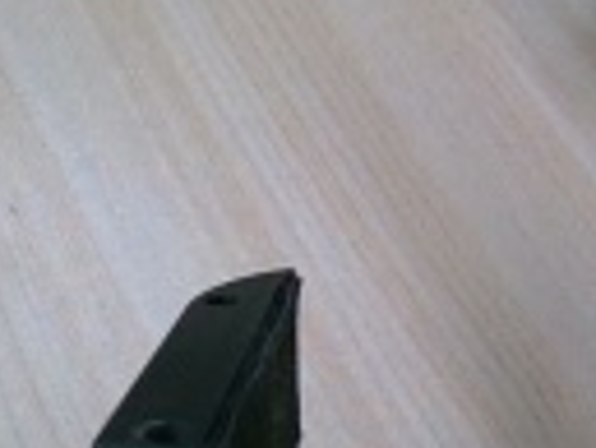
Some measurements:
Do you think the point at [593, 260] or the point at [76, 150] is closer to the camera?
the point at [593, 260]

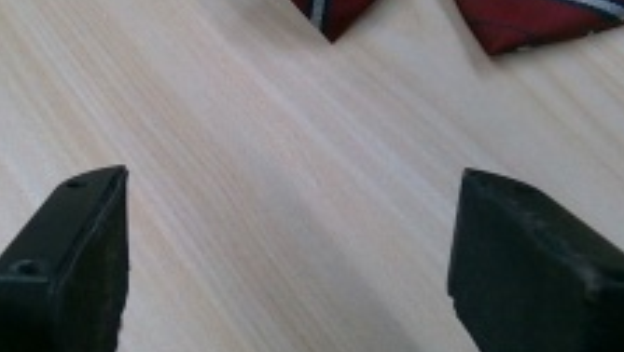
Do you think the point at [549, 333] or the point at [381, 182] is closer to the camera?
the point at [549, 333]

